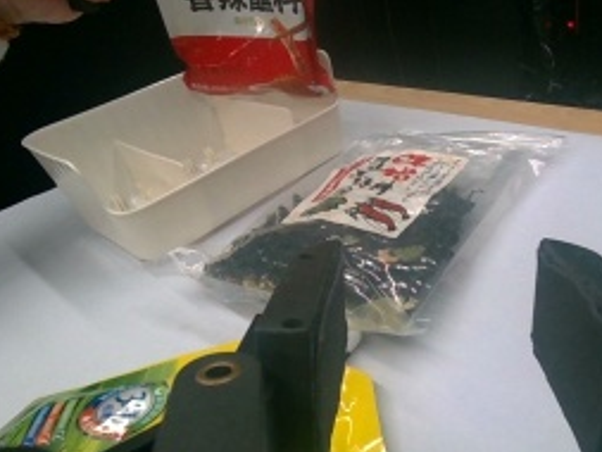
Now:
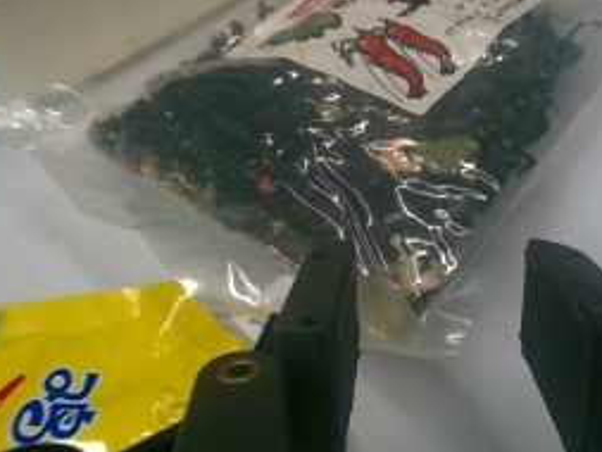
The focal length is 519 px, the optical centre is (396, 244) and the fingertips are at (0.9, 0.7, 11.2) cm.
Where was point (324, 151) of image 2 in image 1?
[349, 258]
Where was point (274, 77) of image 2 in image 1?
[316, 228]
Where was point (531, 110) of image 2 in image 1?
[449, 232]
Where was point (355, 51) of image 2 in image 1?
[357, 212]
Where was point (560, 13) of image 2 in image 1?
[461, 187]
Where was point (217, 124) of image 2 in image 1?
[288, 253]
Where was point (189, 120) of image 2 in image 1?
[272, 253]
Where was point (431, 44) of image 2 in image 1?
[396, 206]
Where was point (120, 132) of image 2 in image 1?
[225, 266]
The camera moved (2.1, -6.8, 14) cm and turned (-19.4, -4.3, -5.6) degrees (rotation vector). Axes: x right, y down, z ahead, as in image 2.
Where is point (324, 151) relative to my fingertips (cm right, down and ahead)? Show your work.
Same point in image 1: (349, 258)
Lens distortion: small
Without the rotation = (349, 258) rotated by (19.4, 4.3, 5.6) degrees = (395, 74)
Shift in y = 74 - 151 = -77 px
Pixels from centre = 74 - 244 = -170 px
Depth = (focal length * move down - pixels from centre * move ahead) / shift = (519 * (-6.8) - (-170) * 14) / (-77) = (-3529.2 - (-2380)) / (-77) = -1149.2 / (-77) = 14.9 cm
Right of the camera = (x - centre x) * depth / focal length = (324 - 396) * 14.9 / 519 = -2.1 cm
Down from the camera = (y - centre y) * depth / focal length = (151 - 244) * 14.9 / 519 = -2.7 cm
From the fingertips = (right, down, depth) - fingertips = (-2.1, -2.7, 14.9) - (0.9, 0.7, 11.2) = (-3.0, -3.4, 3.7) cm
Would closing now pinch that exact spot? no
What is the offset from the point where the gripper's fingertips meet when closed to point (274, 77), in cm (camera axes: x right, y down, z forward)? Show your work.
Same point in image 1: (316, 228)
Lens distortion: small
Without the rotation = (316, 228) rotated by (19.4, 4.3, 5.6) degrees = (362, 38)
Shift in x = 362 - 274 = 88 px
Pixels from centre = 362 - 396 = -34 px
Depth = (focal length * move right - pixels from centre * move ahead) / shift = (519 * 2.1 - (-34) * 14) / 88 = (1089.9 - (-476)) / 88 = 1565.9 / 88 = 17.8 cm
Right of the camera = (x - centre x) * depth / focal length = (274 - 396) * 17.8 / 519 = -4.2 cm
Down from the camera = (y - centre y) * depth / focal length = (77 - 244) * 17.8 / 519 = -5.7 cm
From the fingertips = (right, down, depth) - fingertips = (-4.2, -5.7, 17.8) - (0.9, 0.7, 11.2) = (-5.1, -6.4, 6.6) cm
Would closing now pinch that exact spot? no
